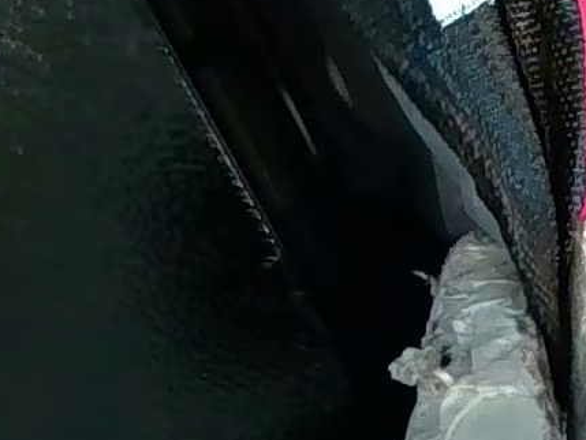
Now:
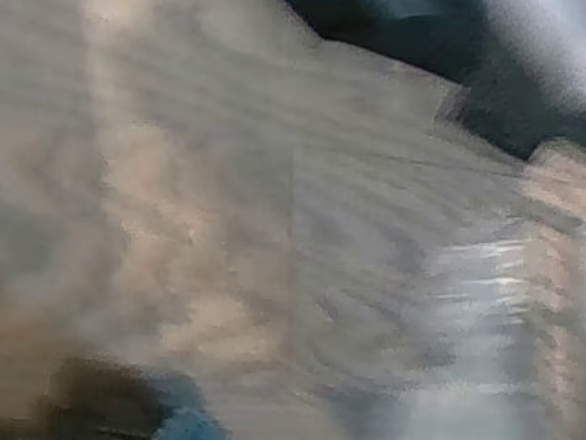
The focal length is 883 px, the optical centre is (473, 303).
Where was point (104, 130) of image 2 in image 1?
out of view
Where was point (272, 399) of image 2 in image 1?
out of view
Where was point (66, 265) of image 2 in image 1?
out of view
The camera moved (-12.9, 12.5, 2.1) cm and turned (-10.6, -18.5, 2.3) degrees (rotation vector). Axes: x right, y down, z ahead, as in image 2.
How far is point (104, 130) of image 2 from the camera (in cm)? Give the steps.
Same point in image 1: out of view, so can't triangulate
Depth ~ 34.7 cm
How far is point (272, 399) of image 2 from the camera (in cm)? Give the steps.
Same point in image 1: out of view, so can't triangulate
Depth ~ 41.2 cm
